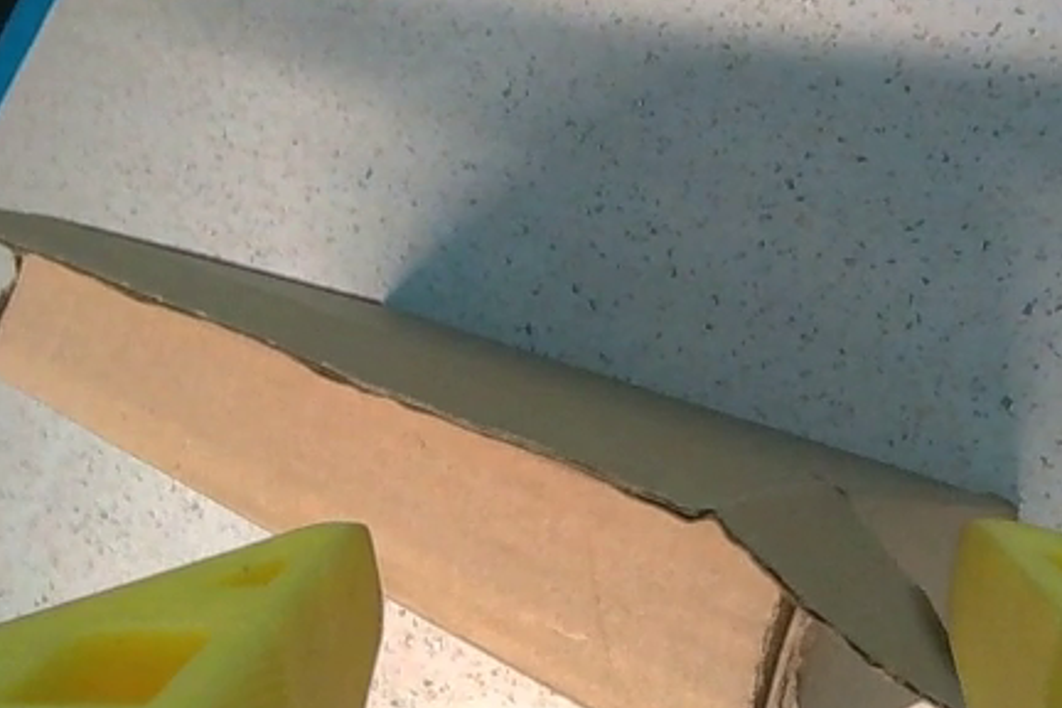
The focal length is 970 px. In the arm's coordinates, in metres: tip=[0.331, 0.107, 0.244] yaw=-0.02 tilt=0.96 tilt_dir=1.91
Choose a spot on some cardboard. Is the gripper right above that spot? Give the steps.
Cardboard: at (696, 571)
Spot straight below the gripper: (805, 588)
Offset right in the image ≈ -0.030 m
Offset up in the image ≈ 0.004 m
Image right, in the arm's axes = (cos(yaw), sin(yaw)) = (cos(-0.02), sin(-0.02)) = (1.000, -0.020)
Image up, in the arm's axes = (-sin(yaw), cos(yaw)) = (0.020, 1.000)
Move = offset right × image right + offset up × image up = -0.030 × (1.000, -0.020) + 0.004 × (0.020, 1.000) = (-0.030, 0.005) m
Target = tip + move = (0.331, 0.107) + (-0.030, 0.005) = (0.301, 0.112) m
Distance to move = √((-0.030)² + 0.005²) = 0.030 m
Lined up (within 0.02 m)? 0.030 ≥ 0.02, so no
